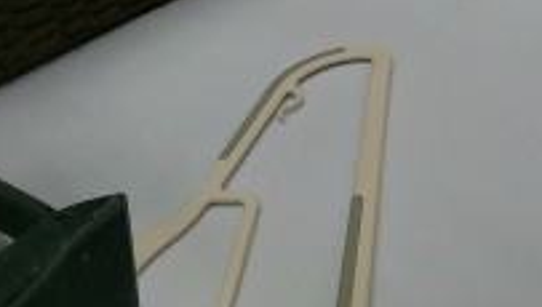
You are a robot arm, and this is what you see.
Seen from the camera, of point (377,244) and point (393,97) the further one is point (393,97).
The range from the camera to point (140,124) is fourteen inches.
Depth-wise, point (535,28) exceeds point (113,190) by two inches.
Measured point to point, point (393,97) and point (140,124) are six inches apart.
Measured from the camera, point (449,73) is thirteen inches away.
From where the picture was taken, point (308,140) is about twelve inches away.
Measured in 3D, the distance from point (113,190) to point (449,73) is eight inches.
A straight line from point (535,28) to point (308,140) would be seven inches long.
